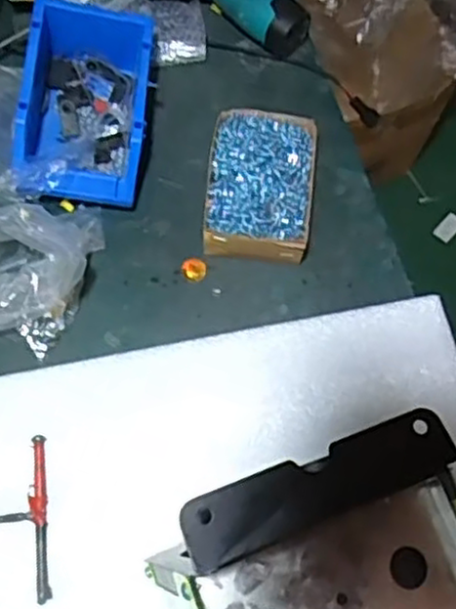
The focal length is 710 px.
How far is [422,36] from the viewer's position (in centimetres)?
122.8

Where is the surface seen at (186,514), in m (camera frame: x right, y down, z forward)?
(-0.018, 0.089, 0.306)

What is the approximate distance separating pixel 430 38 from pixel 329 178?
2.065ft

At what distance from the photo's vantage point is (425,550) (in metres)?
0.372

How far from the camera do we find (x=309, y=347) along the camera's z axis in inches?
25.70

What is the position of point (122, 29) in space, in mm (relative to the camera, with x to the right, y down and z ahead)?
(-102, -265, 684)

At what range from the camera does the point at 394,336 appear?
65.9 centimetres

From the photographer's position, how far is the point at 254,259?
688 millimetres

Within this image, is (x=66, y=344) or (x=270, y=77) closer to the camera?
(x=66, y=344)

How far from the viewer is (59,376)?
63.4 cm

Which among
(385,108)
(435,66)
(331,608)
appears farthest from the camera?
(385,108)

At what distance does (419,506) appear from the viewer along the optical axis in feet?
1.228

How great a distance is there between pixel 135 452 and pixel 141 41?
393mm

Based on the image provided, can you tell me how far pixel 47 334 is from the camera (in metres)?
0.650

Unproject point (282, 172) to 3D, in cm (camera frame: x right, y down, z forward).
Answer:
(5.1, -12.3, 66.2)

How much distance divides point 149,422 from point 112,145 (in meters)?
0.276

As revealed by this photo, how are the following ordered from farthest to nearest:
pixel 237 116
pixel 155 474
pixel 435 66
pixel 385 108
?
pixel 385 108 → pixel 435 66 → pixel 237 116 → pixel 155 474

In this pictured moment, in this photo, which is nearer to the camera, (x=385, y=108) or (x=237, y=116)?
(x=237, y=116)

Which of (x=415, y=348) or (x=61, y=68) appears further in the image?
(x=61, y=68)

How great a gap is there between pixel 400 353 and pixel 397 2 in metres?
0.830

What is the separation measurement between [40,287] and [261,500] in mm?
349

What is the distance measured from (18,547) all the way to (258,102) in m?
0.487

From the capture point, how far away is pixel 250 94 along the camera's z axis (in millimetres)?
749
